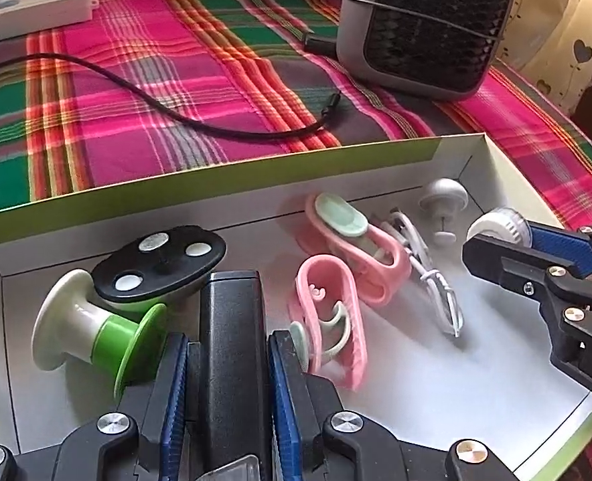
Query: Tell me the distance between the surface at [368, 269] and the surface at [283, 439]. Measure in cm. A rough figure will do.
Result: Roughly 8 cm
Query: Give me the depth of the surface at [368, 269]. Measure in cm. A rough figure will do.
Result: Roughly 15 cm
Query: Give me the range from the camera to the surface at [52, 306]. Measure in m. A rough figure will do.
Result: Roughly 0.10 m
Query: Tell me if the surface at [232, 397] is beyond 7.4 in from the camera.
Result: No
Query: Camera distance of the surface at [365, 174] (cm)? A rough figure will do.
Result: Roughly 18 cm
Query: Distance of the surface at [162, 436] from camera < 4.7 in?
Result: Yes
